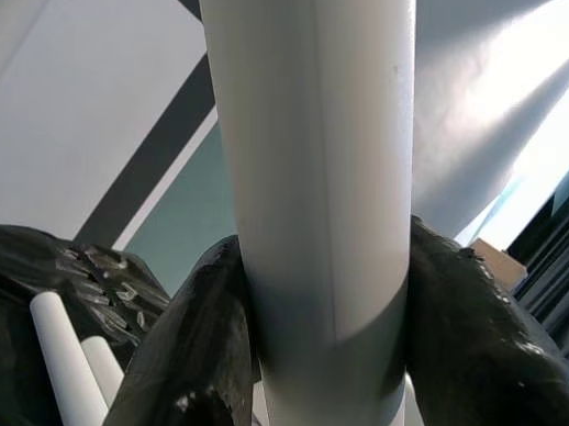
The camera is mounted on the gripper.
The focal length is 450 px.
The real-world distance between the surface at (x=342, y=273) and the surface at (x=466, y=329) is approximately 2 centimeters.
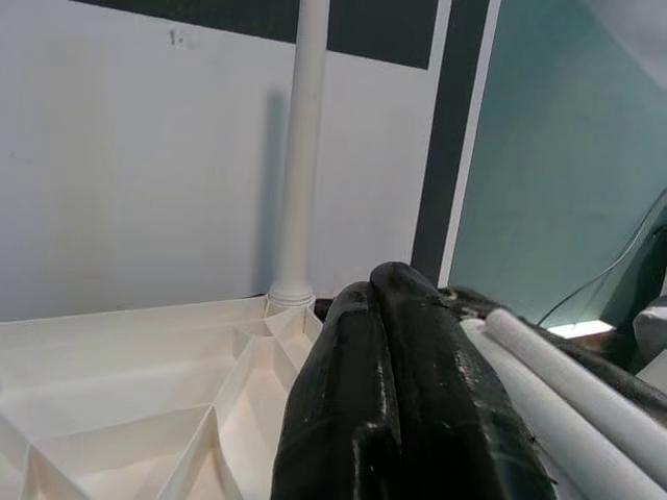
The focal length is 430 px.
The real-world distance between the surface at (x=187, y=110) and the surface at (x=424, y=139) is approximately 32 centimeters.
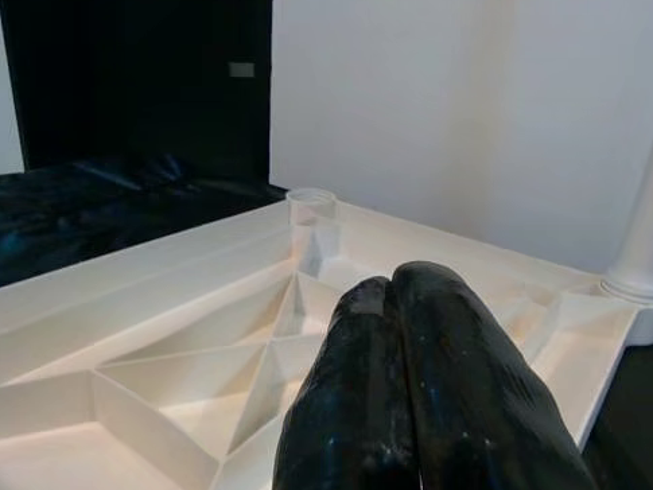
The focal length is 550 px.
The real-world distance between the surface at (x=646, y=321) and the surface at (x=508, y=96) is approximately 25 centimeters.
